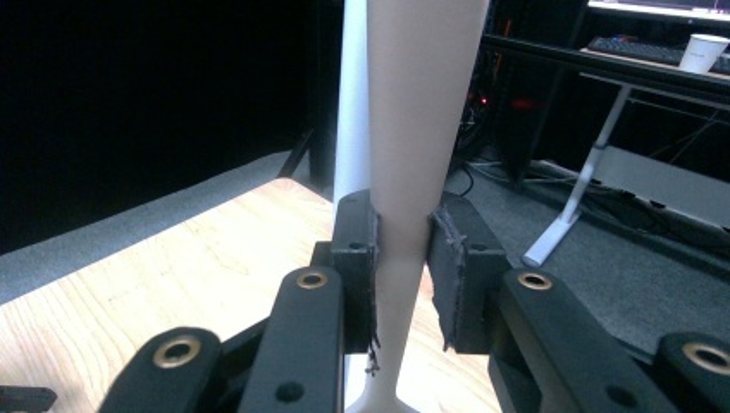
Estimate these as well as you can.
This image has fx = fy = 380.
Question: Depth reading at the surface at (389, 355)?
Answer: About 13.8 cm

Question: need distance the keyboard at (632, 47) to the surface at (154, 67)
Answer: About 151.3 cm

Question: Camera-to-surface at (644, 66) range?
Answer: About 81.2 cm

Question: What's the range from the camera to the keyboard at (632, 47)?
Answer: About 112.9 cm

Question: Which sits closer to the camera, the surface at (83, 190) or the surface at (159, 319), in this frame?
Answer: The surface at (159, 319)

